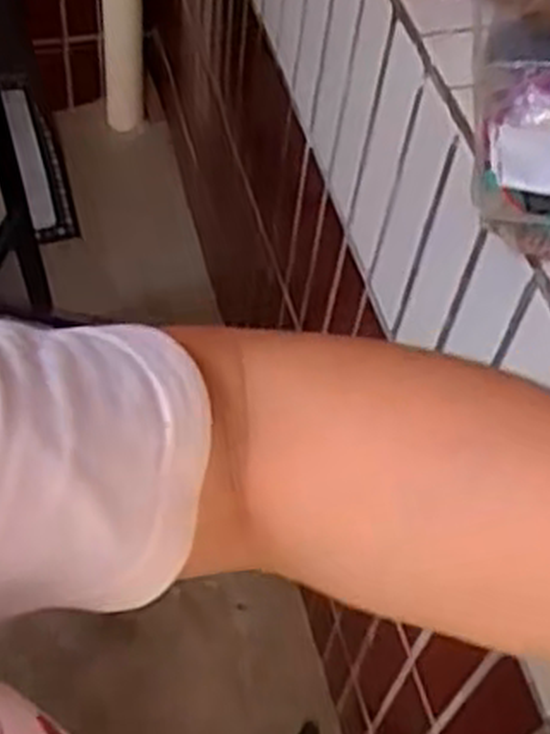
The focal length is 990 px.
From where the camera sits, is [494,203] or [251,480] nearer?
[251,480]

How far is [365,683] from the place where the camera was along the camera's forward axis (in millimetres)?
1202

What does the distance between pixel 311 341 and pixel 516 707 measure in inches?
23.57

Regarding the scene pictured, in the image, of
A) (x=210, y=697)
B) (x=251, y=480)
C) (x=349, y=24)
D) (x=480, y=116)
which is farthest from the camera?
(x=210, y=697)

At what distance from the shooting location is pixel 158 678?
1.377m

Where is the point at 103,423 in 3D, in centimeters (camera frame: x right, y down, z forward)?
(-4.9, 1.6, 27.9)

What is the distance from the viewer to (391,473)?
0.300 meters

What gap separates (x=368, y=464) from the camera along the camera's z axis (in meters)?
0.305

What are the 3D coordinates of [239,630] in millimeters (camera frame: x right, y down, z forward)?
(-51, 375, 1416)

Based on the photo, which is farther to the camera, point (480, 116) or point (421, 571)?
point (480, 116)

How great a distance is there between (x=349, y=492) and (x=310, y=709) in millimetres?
1097

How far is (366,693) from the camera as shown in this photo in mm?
1187

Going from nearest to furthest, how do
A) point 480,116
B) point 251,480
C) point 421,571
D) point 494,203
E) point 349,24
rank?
1. point 421,571
2. point 251,480
3. point 494,203
4. point 480,116
5. point 349,24

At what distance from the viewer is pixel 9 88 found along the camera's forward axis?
6.369ft

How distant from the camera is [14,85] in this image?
1.931 m

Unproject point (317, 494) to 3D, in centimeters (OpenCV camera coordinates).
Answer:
(1.3, 4.0, 31.6)

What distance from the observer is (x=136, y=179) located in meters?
1.993

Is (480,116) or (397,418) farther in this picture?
(480,116)

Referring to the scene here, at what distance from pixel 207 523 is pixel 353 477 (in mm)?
63

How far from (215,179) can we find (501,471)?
159.4 cm

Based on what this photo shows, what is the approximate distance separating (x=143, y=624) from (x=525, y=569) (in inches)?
48.76

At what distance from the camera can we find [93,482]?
0.271m

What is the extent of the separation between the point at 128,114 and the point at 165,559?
1.730 metres
